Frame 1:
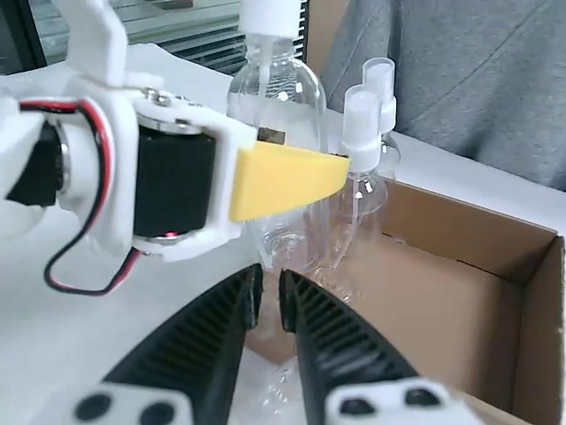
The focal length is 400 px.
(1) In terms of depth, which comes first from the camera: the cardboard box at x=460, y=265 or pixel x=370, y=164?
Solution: Of the cardboard box at x=460, y=265 and pixel x=370, y=164, the one in front from the camera's view is pixel x=370, y=164.
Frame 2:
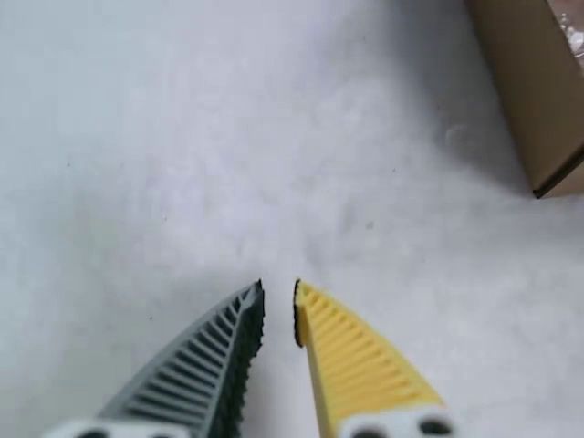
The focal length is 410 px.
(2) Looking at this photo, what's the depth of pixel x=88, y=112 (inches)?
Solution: The range from the camera to pixel x=88, y=112 is 7.9 in.
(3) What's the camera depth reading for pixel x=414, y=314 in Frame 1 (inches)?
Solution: Relative to the camera, pixel x=414, y=314 in Frame 1 sits at a depth of 11.0 in.
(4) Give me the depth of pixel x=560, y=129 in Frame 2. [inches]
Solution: From the lens, pixel x=560, y=129 in Frame 2 is about 5.2 in away.
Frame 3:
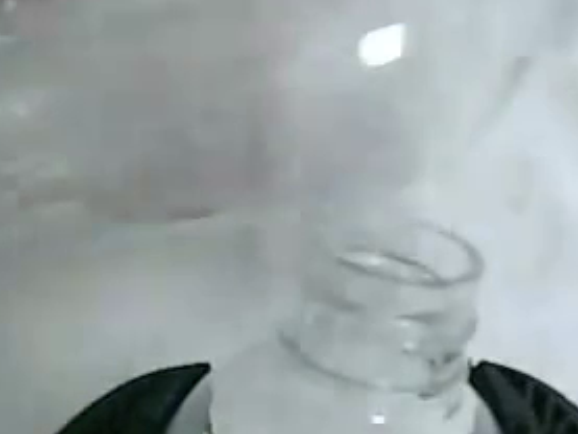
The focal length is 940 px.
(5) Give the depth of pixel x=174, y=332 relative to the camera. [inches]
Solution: The picture puts pixel x=174, y=332 at a depth of 6.3 in.
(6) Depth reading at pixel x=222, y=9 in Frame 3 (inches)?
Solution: Pixel x=222, y=9 in Frame 3 is at a depth of 5.6 in.
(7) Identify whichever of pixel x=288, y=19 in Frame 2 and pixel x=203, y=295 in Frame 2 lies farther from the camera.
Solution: Checking pixel x=288, y=19 in Frame 2 against pixel x=203, y=295 in Frame 2, the farther from the camera turns out to be pixel x=288, y=19 in Frame 2.
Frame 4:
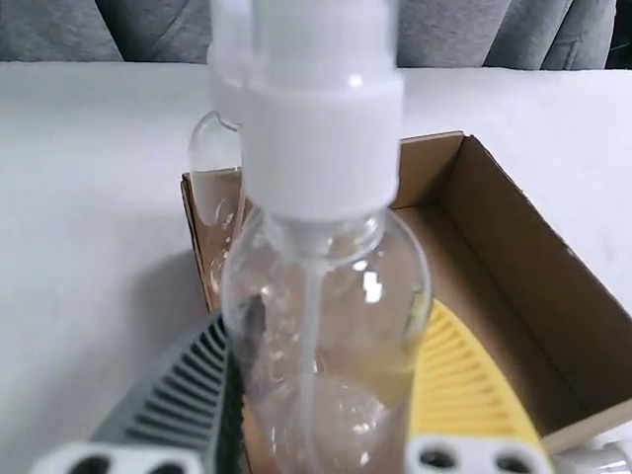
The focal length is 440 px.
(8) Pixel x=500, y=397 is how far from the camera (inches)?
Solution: From where the picture was taken, pixel x=500, y=397 is about 4.5 in away.
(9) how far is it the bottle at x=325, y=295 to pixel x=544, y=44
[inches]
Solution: Pixel x=544, y=44 lies at a distance from the bottle at x=325, y=295 of about 15.8 in.
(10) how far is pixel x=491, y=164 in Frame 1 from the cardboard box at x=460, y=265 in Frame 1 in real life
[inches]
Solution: A string stretched from the cardboard box at x=460, y=265 in Frame 1 to pixel x=491, y=164 in Frame 1 would measure 6.6 in.
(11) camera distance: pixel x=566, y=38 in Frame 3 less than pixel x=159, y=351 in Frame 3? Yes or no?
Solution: yes
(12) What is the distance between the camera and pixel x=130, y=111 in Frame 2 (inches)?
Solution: From the lens, pixel x=130, y=111 in Frame 2 is about 7.8 in away.
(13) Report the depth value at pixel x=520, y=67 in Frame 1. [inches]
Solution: From the lens, pixel x=520, y=67 in Frame 1 is about 14.4 in away.
